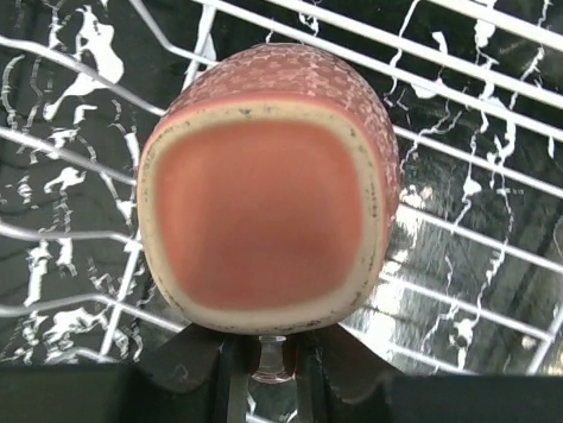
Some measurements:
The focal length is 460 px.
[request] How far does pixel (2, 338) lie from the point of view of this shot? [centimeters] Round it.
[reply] 25cm.
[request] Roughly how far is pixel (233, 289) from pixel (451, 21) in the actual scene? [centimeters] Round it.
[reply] 18cm.
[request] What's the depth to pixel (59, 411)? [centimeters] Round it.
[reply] 3cm.
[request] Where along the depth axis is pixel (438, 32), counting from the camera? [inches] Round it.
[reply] 8in.
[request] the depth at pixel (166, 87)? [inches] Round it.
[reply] 9in.
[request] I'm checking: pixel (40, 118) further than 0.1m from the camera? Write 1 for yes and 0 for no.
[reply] 1
